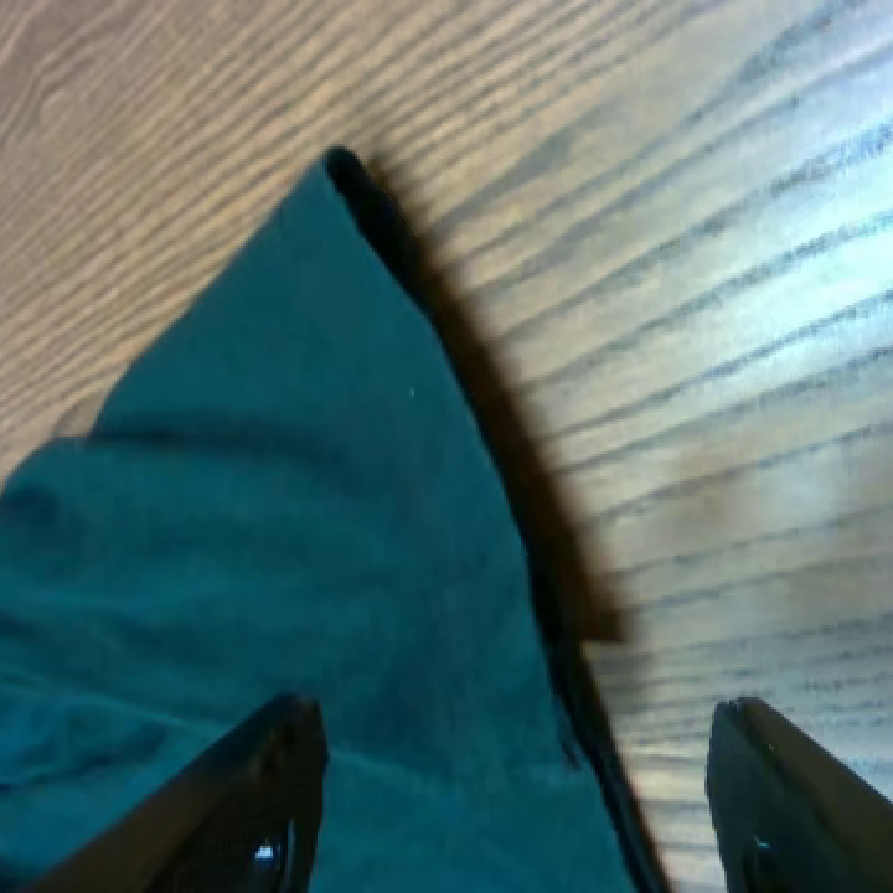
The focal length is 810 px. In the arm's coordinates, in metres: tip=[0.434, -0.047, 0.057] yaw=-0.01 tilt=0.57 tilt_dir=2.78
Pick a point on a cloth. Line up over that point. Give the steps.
Cloth: pixel (254, 546)
Where the gripper would land: (696, 562)
Error right in the picture ≈ -0.113 m
Error up in the picture ≈ -0.018 m
Picture right, in the arm's axes = (cos(yaw), sin(yaw)) = (cos(-0.01), sin(-0.01)) = (1.000, -0.010)
Picture up, in the arm's axes = (-sin(yaw), cos(yaw)) = (0.010, 1.000)
Move = error right × picture right + error up × picture up = -0.113 × (1.000, -0.010) + (-0.018) × (0.010, 1.000) = (-0.113, -0.017) m
Target = tip + move = (0.434, -0.047) + (-0.113, -0.017) = (0.321, -0.064) m
Distance to move = √((-0.113)² + (-0.017)²) = 0.114 m
Lined up already (within 0.02 m)? 0.114 ≥ 0.02, so no
